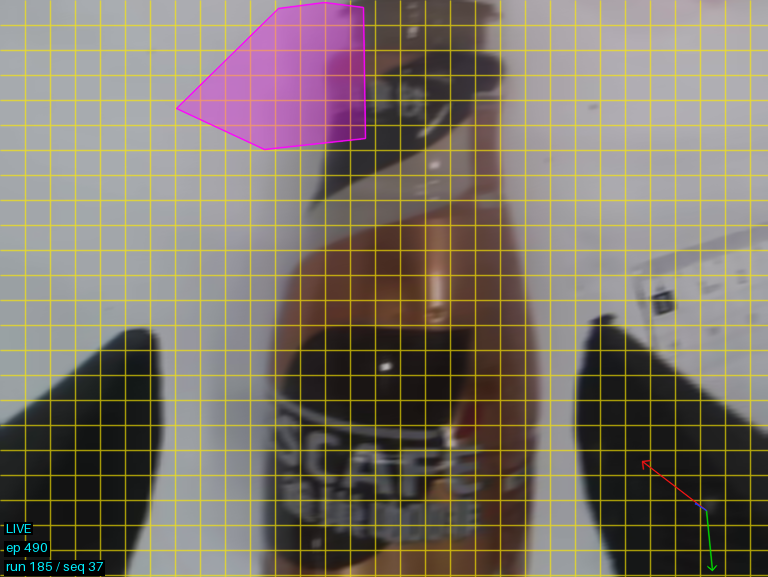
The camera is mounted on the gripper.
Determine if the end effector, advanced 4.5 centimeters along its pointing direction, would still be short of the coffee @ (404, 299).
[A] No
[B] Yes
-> A
